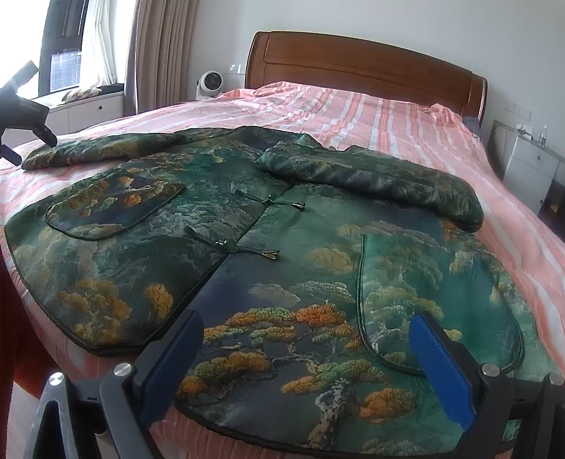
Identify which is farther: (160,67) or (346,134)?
(160,67)

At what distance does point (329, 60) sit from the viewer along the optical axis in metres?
1.64

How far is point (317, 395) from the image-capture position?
4.30 inches

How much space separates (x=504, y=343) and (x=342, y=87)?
1909mm

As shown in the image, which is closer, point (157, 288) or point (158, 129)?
point (157, 288)

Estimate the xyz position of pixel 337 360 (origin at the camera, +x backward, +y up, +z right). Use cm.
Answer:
(-12.9, -7.0, 2.8)

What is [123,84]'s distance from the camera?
1.77m

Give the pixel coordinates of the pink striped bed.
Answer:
(562, 270)

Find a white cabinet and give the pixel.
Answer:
[532, 161]

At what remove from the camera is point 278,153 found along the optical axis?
0.36 meters

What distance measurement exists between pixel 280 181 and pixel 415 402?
0.968ft

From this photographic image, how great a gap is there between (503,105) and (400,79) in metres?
0.91

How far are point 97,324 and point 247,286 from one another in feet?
0.33

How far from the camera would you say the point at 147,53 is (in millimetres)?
1667

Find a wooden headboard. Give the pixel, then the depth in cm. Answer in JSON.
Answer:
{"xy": [362, 61], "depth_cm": 157.5}

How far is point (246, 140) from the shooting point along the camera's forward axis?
0.51 metres

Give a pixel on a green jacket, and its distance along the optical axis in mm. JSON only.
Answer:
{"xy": [284, 244], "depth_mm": 215}

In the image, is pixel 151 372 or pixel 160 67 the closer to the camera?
pixel 151 372

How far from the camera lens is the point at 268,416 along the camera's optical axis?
98mm

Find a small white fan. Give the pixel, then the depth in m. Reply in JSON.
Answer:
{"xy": [210, 85], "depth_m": 2.000}

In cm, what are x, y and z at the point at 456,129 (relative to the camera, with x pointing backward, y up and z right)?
(-138.2, 66.3, 111.7)

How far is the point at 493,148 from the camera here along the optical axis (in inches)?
57.76

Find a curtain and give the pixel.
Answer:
[162,22]
